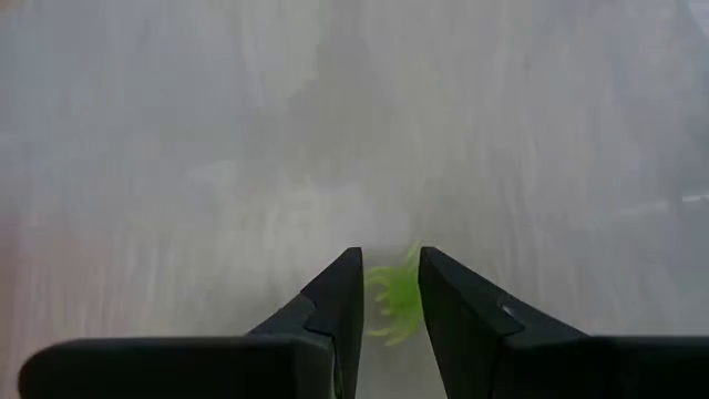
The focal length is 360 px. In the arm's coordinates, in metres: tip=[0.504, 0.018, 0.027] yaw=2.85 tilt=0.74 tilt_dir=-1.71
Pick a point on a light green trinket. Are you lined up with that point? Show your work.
Light green trinket: pixel (390, 310)
Spot straight below the gripper: (392, 270)
Error right in the image ≈ -0.001 m
Error up in the image ≈ -0.013 m
Image right, in the arm's axes = (cos(yaw), sin(yaw)) = (cos(2.85), sin(2.85)) = (-0.958, 0.287)
Image up, in the arm's axes = (-sin(yaw), cos(yaw)) = (-0.287, -0.958)
Move = error right · image right + error up · image up = -0.001 · (-0.958, 0.287) + (-0.013) · (-0.287, -0.958) = (0.005, 0.012) m
Target = tip + move = (0.504, 0.018) + (0.005, 0.012) = (0.509, 0.030) m
Length of the move = √(0.005² + 0.012²) = 0.013 m
Lined up (within 0.02 m)? 0.013 < 0.02, so yes
